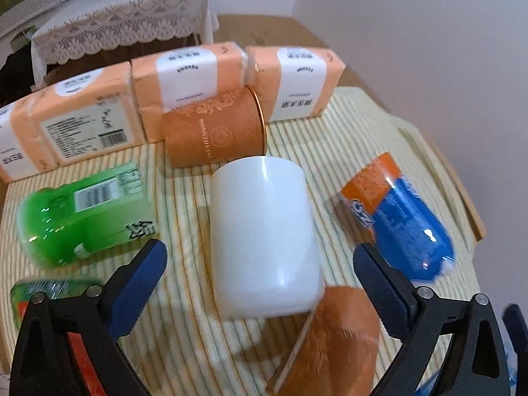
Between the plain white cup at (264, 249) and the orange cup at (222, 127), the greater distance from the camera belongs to the orange cup.
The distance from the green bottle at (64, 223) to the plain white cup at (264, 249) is 139 mm.
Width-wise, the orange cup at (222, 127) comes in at 58 mm.
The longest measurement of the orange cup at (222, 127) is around 86 mm.
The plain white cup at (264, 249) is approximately 66 mm in width.
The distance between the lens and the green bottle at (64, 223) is 117 mm.
